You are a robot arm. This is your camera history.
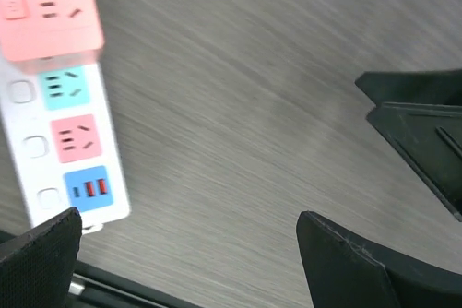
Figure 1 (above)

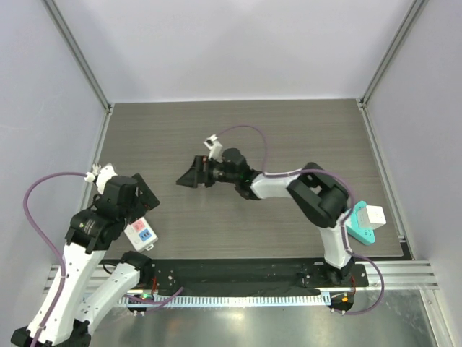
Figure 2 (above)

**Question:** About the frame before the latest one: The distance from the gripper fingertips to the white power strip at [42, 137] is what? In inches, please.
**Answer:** 7.0 inches

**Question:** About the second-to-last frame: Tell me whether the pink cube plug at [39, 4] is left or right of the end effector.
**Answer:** Left

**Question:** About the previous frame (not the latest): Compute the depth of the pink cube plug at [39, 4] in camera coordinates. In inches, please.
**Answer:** 8.2 inches

